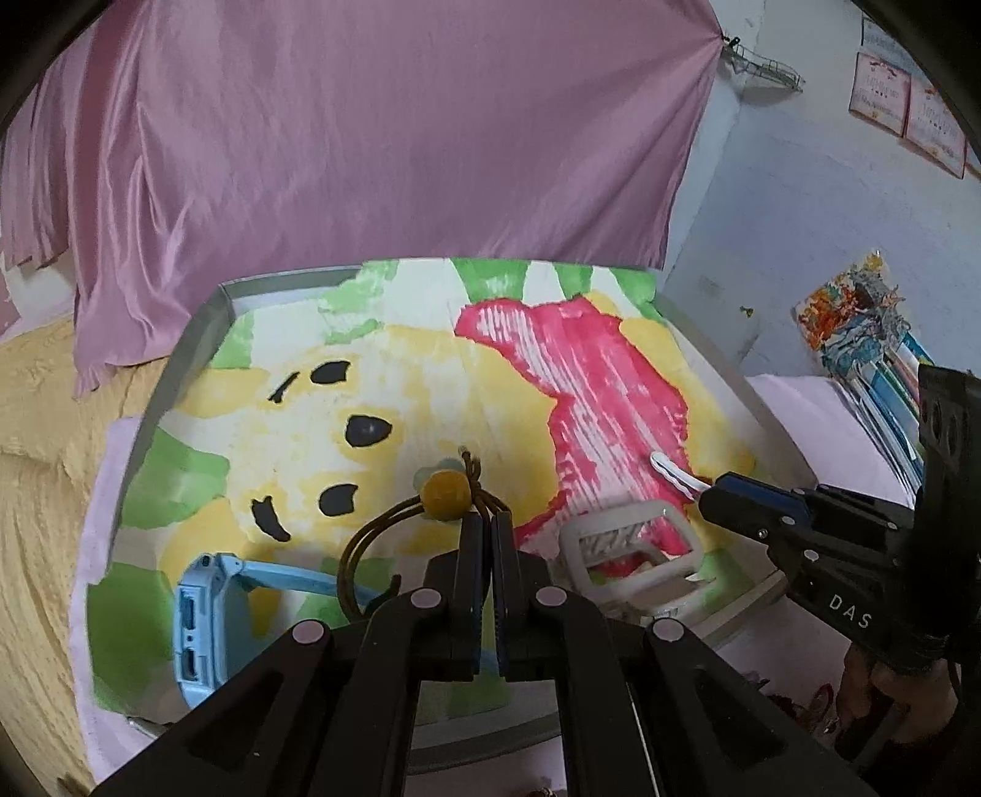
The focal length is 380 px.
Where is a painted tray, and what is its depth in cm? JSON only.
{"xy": [184, 356], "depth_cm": 15.4}
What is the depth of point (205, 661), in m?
0.065
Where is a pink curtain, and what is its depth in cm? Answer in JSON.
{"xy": [368, 135], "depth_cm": 56.7}
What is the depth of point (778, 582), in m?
0.144
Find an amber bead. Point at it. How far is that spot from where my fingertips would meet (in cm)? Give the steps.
Where the fingertips would meet: at (484, 525), depth ~ 13.1 cm
Amber bead: at (445, 491), depth ~ 12.2 cm
Forward = object depth - fingertip depth = 12.2 - 13.1 = -0.9 cm
Right of the fingertips ~ -1.3 cm
Down from the fingertips ~ -1.4 cm
Straight-line distance = sqrt(forward**2 + right**2 + down**2) = sqrt((-0.9)**2 + (-1.3)**2 + (-1.4)**2) = 2.1 cm
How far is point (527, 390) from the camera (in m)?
0.219
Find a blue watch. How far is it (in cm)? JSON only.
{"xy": [203, 620], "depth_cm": 7.1}
